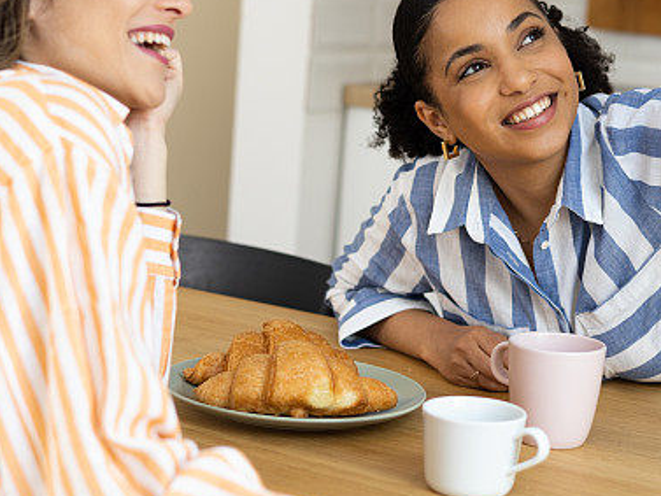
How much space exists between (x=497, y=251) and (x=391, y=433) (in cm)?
40

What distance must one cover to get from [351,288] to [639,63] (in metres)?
1.89

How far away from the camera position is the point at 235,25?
14.6 feet

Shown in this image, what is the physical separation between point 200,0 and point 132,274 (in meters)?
3.34

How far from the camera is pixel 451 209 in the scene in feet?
5.74

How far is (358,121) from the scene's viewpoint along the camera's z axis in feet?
10.8

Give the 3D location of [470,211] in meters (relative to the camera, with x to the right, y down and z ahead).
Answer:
(0.16, -0.04, 1.73)

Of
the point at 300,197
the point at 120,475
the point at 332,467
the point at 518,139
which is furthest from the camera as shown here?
the point at 300,197

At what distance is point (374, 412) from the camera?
4.46 feet

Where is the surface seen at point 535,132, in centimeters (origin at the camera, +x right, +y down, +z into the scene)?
(23, -13, 166)

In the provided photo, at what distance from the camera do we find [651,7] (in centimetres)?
350

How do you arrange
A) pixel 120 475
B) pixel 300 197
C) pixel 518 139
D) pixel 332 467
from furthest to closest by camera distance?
1. pixel 300 197
2. pixel 518 139
3. pixel 332 467
4. pixel 120 475

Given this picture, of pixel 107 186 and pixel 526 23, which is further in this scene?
pixel 526 23

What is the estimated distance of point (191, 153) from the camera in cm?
435

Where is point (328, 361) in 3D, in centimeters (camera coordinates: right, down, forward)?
(0, 10, 135)

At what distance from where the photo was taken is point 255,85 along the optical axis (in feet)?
10.7

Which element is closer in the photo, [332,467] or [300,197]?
[332,467]

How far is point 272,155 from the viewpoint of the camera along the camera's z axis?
3.25 m

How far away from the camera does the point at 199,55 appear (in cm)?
432

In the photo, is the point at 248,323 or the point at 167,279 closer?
the point at 167,279

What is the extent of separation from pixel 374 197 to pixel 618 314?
166 cm

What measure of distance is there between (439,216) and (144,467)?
833mm

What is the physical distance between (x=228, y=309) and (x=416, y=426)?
0.51 m
